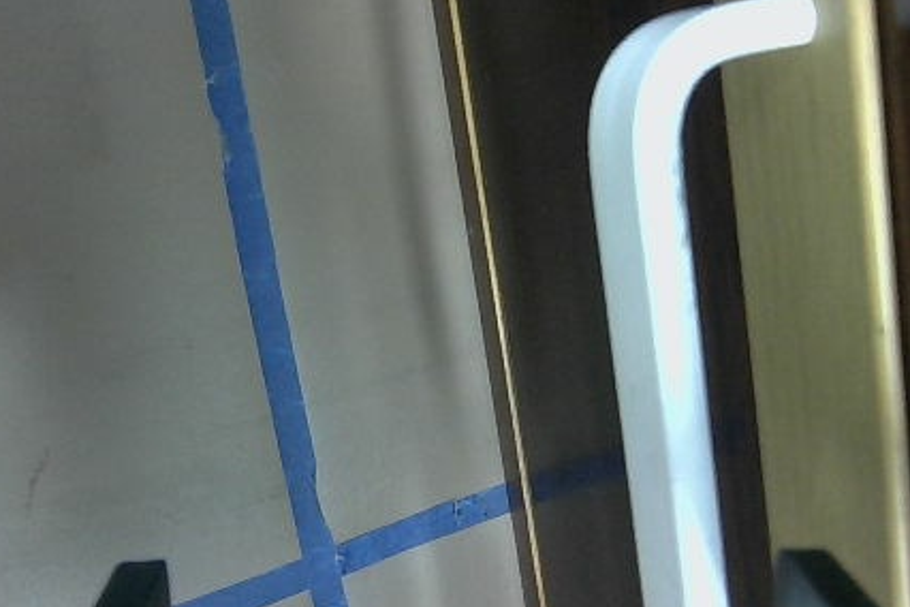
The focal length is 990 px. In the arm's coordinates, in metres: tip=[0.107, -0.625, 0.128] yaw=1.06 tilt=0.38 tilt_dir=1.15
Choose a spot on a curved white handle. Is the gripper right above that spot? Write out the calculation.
Curved white handle: at (656, 67)
Spot straight below the gripper: (268, 393)
Offset right in the picture ≈ 0.017 m
Offset up in the picture ≈ 0.080 m
Picture right, in the arm's axes = (cos(yaw), sin(yaw)) = (cos(1.06), sin(1.06)) = (0.489, 0.872)
Picture up, in the arm's axes = (-sin(yaw), cos(yaw)) = (-0.872, 0.489)
Move = offset right * picture right + offset up * picture up = 0.017 * (0.489, 0.872) + 0.080 * (-0.872, 0.489) = (-0.061, 0.054) m
Goal = tip + move = (0.107, -0.625) + (-0.061, 0.054) = (0.046, -0.571) m
Length of the move = sqrt((-0.061)^2 + 0.054^2) = 0.081 m
Lined up (within 0.02 m)? 0.081 >= 0.02, so no
